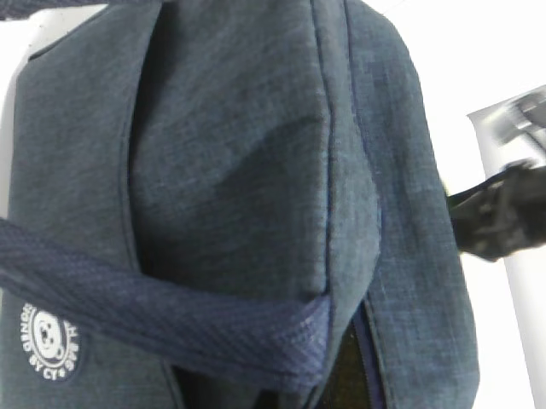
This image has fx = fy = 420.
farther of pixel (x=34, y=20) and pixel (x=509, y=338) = pixel (x=509, y=338)
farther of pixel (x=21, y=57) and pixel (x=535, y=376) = pixel (x=535, y=376)
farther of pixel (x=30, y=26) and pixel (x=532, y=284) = pixel (x=532, y=284)
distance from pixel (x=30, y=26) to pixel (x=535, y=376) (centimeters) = 68
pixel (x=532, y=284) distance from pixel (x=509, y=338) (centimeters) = 8
